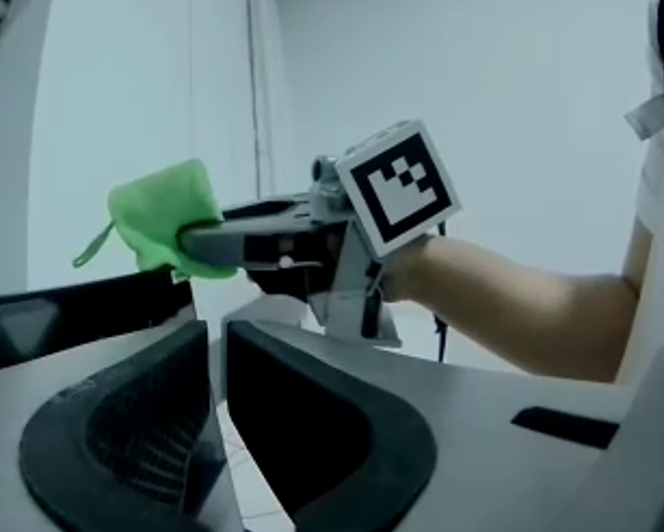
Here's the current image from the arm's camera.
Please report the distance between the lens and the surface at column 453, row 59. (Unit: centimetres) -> Approximately 154.3 centimetres.
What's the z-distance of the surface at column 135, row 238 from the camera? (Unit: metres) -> Approximately 0.220 metres.
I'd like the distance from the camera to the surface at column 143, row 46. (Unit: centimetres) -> Approximately 57.5 centimetres.
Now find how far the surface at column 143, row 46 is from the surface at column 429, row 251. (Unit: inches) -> Approximately 31.1 inches.
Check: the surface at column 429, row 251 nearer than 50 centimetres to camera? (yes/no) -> Yes.
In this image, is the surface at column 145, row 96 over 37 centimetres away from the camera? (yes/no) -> Yes.
